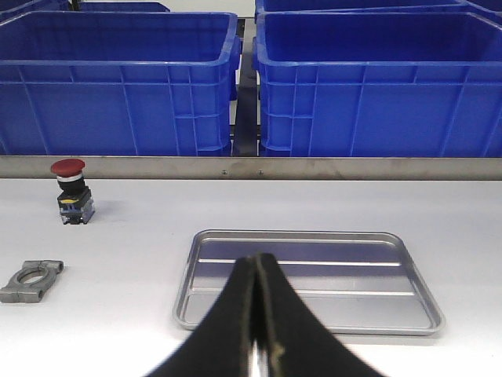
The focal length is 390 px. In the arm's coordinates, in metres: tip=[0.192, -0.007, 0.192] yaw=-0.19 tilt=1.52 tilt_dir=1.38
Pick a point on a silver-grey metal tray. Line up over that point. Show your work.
Silver-grey metal tray: at (359, 282)
Where the gripper would land: below the picture
Error right in the picture: about 0.106 m
Error up in the picture: about 0.220 m
Picture right, in the arm's axes = (cos(yaw), sin(yaw)) = (cos(-0.19), sin(-0.19)) = (0.982, -0.189)
Picture up, in the arm's axes = (-sin(yaw), cos(yaw)) = (0.189, 0.982)
Move = error right * picture right + error up * picture up = 0.106 * (0.982, -0.189) + 0.220 * (0.189, 0.982) = (0.146, 0.196) m
Goal = tip + move = (0.192, -0.007) + (0.146, 0.196) = (0.338, 0.189) m
Length of the move = sqrt(0.146^2 + 0.196^2) = 0.244 m
Lined up before moving (within 0.02 m)? 0.244 >= 0.02, so no
